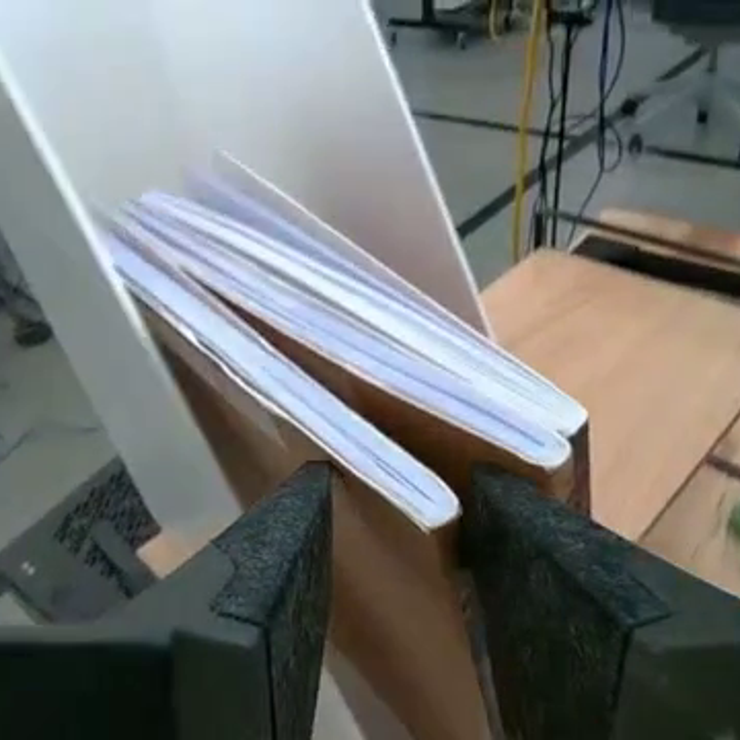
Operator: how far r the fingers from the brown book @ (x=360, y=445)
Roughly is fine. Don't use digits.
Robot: One centimetre.
